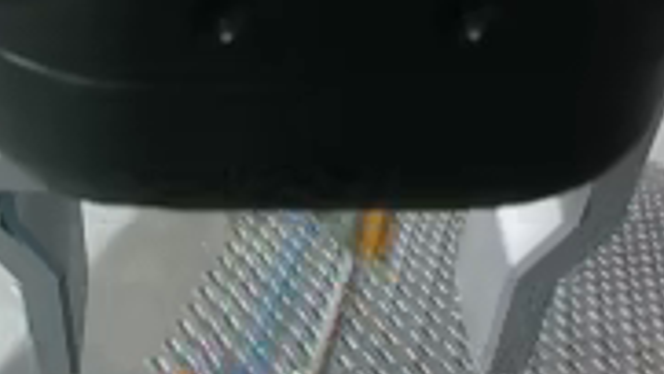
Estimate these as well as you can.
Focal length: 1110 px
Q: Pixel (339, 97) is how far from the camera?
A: The camera is 0.087 m from pixel (339, 97).
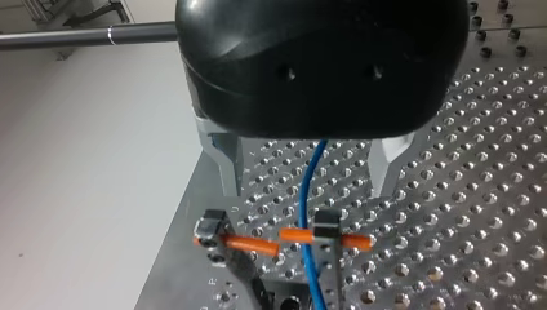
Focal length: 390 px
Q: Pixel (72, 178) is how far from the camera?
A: The camera is 1.439 m from pixel (72, 178).
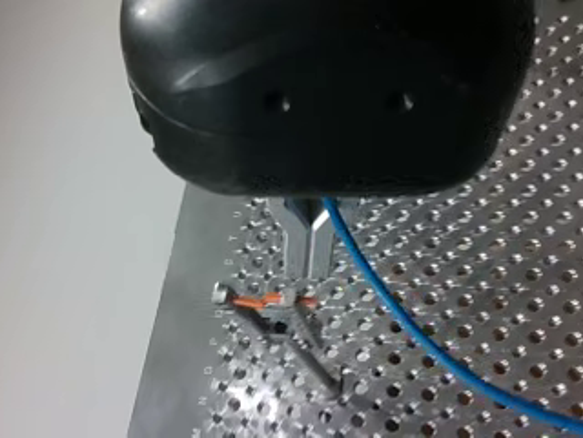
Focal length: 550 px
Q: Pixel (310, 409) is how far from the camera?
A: The camera is 0.344 m from pixel (310, 409).
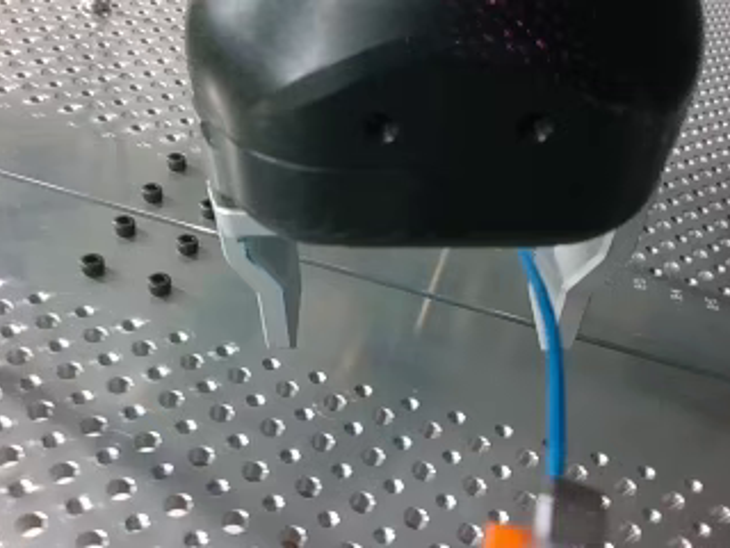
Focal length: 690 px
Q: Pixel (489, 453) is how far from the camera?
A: The camera is 0.275 m from pixel (489, 453).
